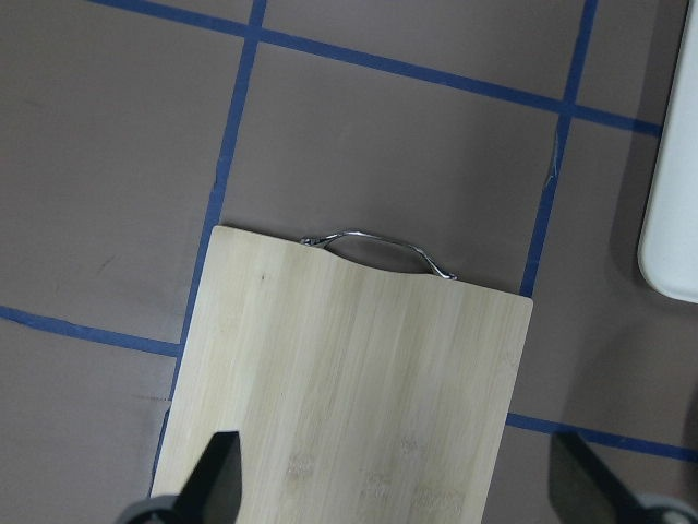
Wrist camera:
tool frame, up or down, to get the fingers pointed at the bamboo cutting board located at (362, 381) Down.
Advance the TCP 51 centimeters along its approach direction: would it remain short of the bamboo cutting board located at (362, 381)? No.
